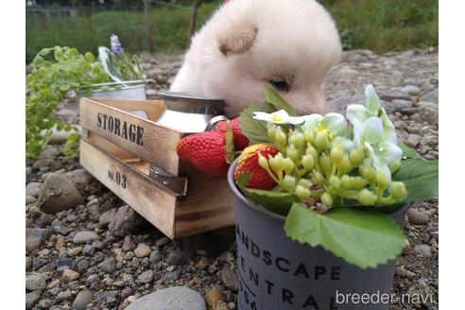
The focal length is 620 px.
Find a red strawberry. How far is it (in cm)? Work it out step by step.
Location: (205, 152)
Endpoints: (182, 138), (229, 166)
Size in the image = √((229 - 182)² + (166 - 138)²) = 55 px
Actual size ≈ 3.7 cm
Depth = focal length · actual size / size in the image = 620 · 3.7 / 55 = 41.7 cm
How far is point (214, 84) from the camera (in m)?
0.538
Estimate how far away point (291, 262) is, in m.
0.366
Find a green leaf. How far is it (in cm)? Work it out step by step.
Location: (348, 233)
Endpoints: (285, 220), (404, 246)
Size in the image = √((404 - 285)² + (246 - 220)²) = 122 px
Actual size ≈ 6.5 cm
Depth = focal length · actual size / size in the image = 620 · 6.5 / 122 = 33.0 cm
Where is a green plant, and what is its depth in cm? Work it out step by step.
Location: (338, 176)
Endpoints: (242, 113), (403, 236)
Size in the image = √((403 - 242)² + (236 - 113)²) = 203 px
Actual size ≈ 11.8 cm
Depth = focal length · actual size / size in the image = 620 · 11.8 / 203 = 36.0 cm
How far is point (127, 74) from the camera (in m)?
0.772
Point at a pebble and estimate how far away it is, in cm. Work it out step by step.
Location: (58, 195)
Endpoints: (39, 196), (79, 194)
Size in the image = √((79 - 39)² + (196 - 194)²) = 40 px
Actual size ≈ 3.9 cm
Depth = focal length · actual size / size in the image = 620 · 3.9 / 40 = 60.5 cm
